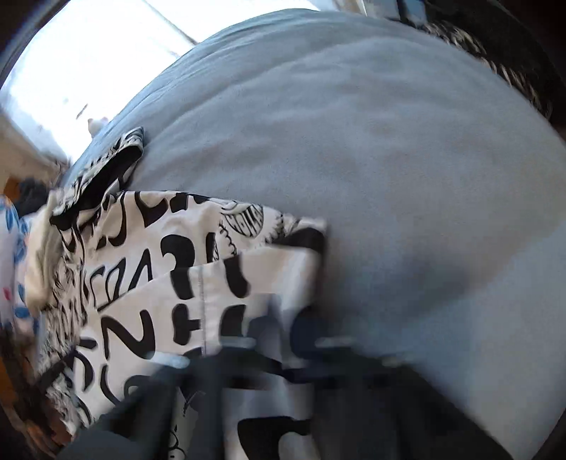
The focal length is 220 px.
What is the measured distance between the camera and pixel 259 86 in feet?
0.648

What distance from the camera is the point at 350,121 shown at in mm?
134

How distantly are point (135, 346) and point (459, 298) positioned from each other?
212mm

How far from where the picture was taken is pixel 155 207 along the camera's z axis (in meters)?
0.172

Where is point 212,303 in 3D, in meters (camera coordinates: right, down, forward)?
(-0.038, 0.033, 0.111)

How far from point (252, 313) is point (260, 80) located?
25.0 centimetres

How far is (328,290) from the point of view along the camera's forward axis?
10.0 centimetres

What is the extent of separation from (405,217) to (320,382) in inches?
3.43

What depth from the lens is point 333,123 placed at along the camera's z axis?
0.139 m

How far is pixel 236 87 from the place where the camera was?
216 millimetres

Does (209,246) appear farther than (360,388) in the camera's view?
Yes

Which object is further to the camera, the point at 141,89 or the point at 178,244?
the point at 141,89

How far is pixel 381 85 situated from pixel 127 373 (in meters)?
0.329

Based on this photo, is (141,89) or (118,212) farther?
(141,89)

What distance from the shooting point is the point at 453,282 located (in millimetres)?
78

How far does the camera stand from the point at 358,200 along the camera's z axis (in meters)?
0.111

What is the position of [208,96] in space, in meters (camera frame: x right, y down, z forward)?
(-0.101, -0.203, 0.235)

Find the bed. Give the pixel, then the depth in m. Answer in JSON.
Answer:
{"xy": [389, 176], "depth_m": 0.109}
